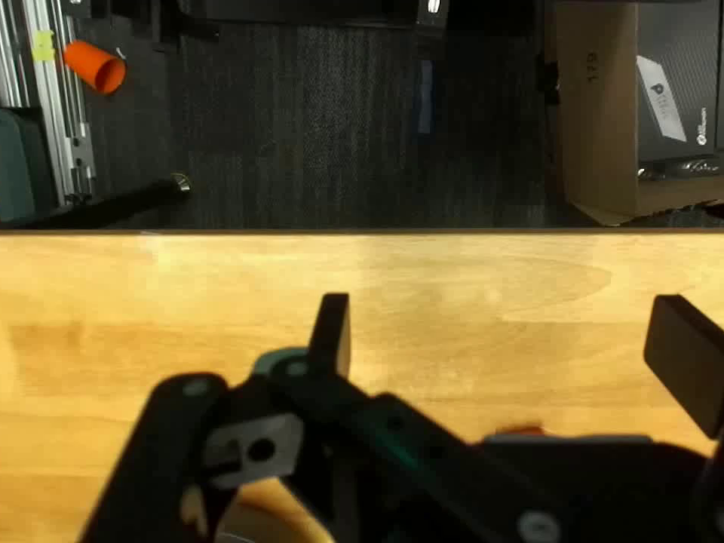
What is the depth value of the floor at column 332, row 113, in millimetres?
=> 1083 millimetres.
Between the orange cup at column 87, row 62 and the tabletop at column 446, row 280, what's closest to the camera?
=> The tabletop.
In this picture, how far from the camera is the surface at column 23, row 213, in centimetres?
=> 112.3 centimetres.
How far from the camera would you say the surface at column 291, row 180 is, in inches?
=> 44.6 inches.
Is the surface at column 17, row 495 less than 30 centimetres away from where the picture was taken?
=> No.
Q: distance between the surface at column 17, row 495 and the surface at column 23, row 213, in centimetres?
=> 74.8 centimetres.
